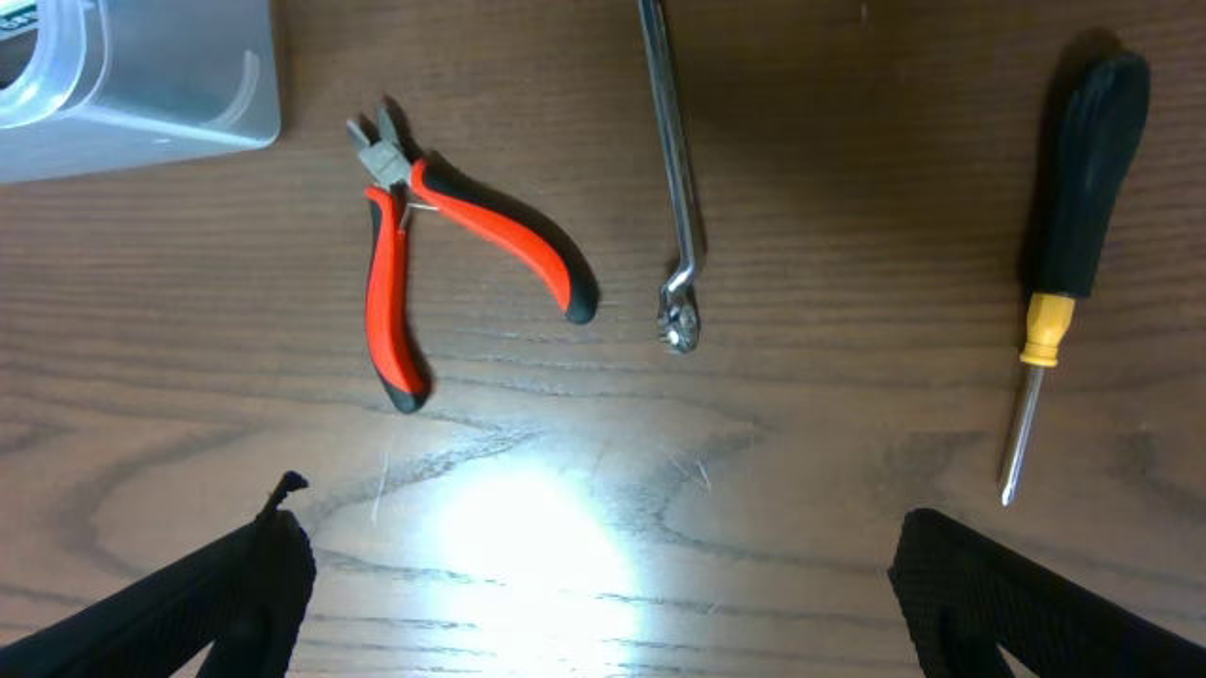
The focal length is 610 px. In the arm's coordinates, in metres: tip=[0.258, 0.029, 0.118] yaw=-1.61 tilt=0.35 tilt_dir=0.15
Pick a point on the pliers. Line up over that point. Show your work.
Pliers: at (479, 208)
Spot straight below the gripper: (623, 402)
Error right in the image ~ -0.050 m
Error up in the image ~ 0.069 m
Image right, in the arm's axes = (cos(yaw), sin(yaw)) = (cos(-1.61), sin(-1.61)) = (-0.039, -0.999)
Image up, in the arm's axes = (-sin(yaw), cos(yaw)) = (0.999, -0.039)
Move = error right * image right + error up * image up = -0.050 * (-0.039, -0.999) + 0.069 * (0.999, -0.039) = (0.071, 0.047) m
Target = tip + move = (0.258, 0.029) + (0.071, 0.047) = (0.329, 0.076) m
Length of the move = sqrt(0.071**2 + 0.047**2) = 0.085 m
Already lined up (within 0.02 m)? 0.085 >= 0.02, so no
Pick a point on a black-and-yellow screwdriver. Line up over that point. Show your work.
Black-and-yellow screwdriver: at (1107, 104)
Spot straight below the gripper: (623, 402)
Error right in the image ~ 0.148 m
Error up in the image ~ 0.099 m
Image right, in the arm's axes = (cos(yaw), sin(yaw)) = (cos(-1.61), sin(-1.61)) = (-0.039, -0.999)
Image up, in the arm's axes = (-sin(yaw), cos(yaw)) = (0.999, -0.039)
Move = error right * image right + error up * image up = 0.148 * (-0.039, -0.999) + 0.099 * (0.999, -0.039) = (0.093, -0.152) m
Target = tip + move = (0.258, 0.029) + (0.093, -0.152) = (0.351, -0.123) m
Length of the move = sqrt(0.093**2 + (-0.152)**2) = 0.178 m
Already lined up (within 0.02 m)? 0.178 >= 0.02, so no
